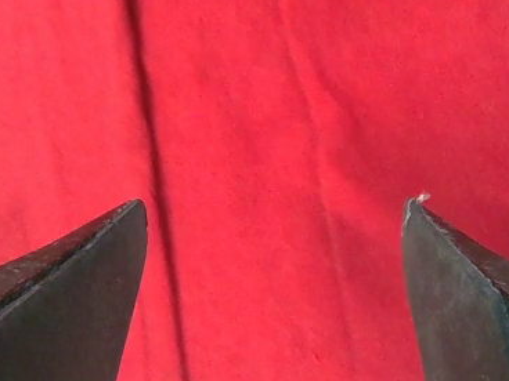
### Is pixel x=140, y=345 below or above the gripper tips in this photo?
below

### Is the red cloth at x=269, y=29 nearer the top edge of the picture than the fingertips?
yes

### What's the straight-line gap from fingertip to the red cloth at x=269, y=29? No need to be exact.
approx. 8 cm

